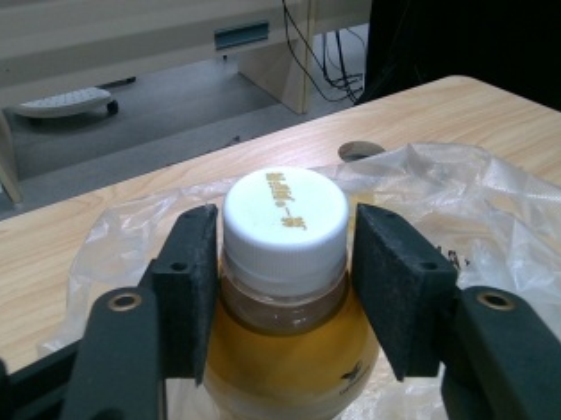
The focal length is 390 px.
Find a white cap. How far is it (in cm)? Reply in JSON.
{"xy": [284, 206], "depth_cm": 8.2}
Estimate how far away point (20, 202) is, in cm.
130.2
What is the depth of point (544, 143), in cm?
39.6
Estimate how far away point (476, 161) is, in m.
0.24
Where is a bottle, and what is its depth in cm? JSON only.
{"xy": [292, 352], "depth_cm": 8.6}
